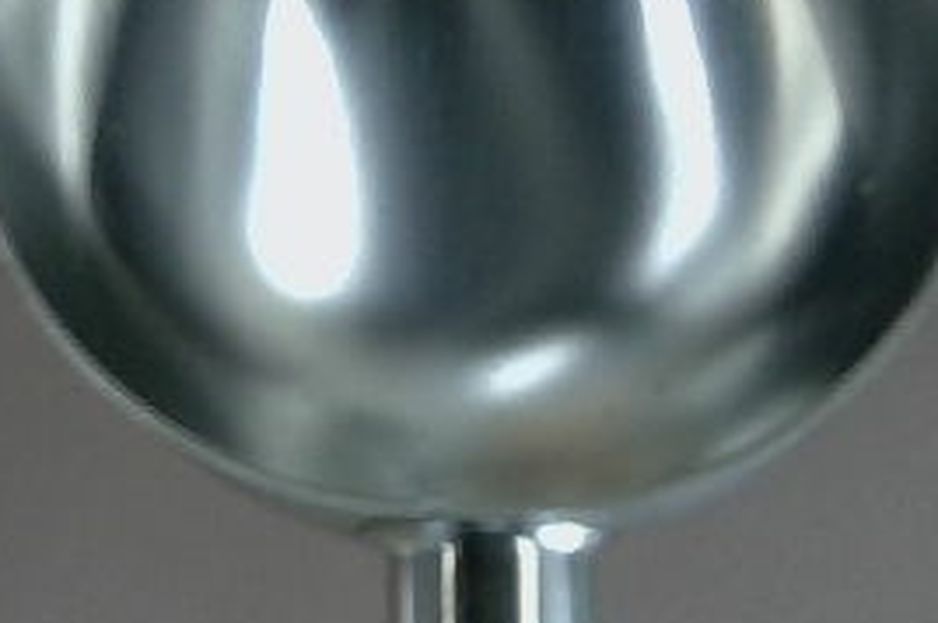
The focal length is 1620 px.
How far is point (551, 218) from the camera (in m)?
0.130
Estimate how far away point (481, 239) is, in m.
0.130
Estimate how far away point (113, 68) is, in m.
0.137
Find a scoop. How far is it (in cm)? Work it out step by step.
Location: (477, 82)
Endpoints: (29, 283), (925, 283)
Size in the image = 925 - 29 = 896 px
Actual size ≈ 7.8 cm
Depth = focal length × actual size / size in the image = 1620 × 7.8 / 896 = 14.1 cm
